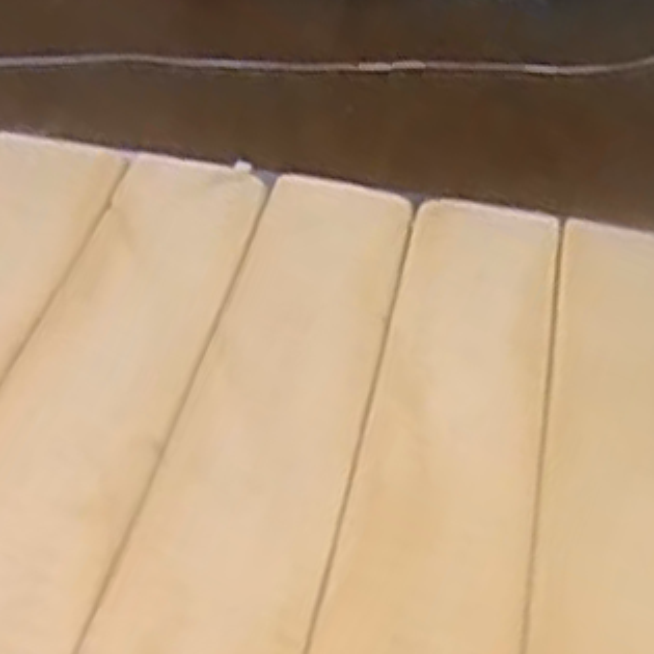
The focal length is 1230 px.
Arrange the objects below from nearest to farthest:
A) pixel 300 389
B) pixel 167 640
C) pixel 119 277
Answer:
pixel 167 640 → pixel 300 389 → pixel 119 277

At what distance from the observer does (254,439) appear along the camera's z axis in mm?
511

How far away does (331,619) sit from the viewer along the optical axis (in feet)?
1.45

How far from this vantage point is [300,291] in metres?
0.60

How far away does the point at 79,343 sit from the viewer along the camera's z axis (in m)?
0.55

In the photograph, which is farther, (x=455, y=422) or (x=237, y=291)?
(x=237, y=291)

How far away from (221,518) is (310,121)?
2137 millimetres

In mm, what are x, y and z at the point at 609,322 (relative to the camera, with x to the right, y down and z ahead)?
(138, -2, 601)

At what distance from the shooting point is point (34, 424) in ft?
1.67

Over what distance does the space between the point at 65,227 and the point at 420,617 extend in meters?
0.29

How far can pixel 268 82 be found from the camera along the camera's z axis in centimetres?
251.6

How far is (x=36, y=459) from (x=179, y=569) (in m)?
0.08

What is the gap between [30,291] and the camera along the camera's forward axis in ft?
1.90

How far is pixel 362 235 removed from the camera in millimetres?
636

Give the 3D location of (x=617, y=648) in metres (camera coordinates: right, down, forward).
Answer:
(0.107, 0.119, 0.445)

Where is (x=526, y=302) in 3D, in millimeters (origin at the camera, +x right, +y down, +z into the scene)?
(99, -12, 609)

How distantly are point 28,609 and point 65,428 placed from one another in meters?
0.10

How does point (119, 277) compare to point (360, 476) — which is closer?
point (360, 476)

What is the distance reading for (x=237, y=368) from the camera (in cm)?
54.8

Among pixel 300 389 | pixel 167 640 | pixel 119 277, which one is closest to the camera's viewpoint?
pixel 167 640

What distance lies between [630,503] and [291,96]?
2.10 metres

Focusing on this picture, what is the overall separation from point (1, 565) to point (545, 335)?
27.8 centimetres
